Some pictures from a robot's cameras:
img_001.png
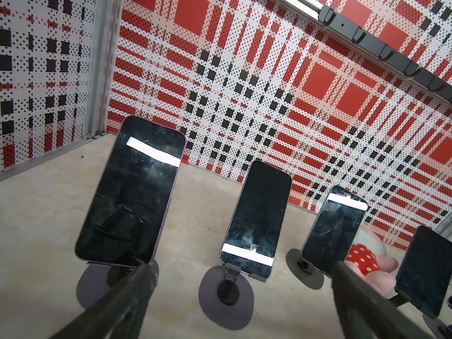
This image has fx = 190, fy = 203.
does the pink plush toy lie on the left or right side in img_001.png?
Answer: right
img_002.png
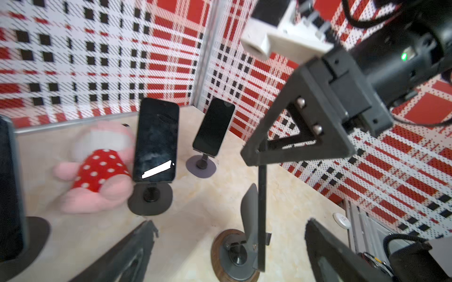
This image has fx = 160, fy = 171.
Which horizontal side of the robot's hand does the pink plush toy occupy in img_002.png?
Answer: left
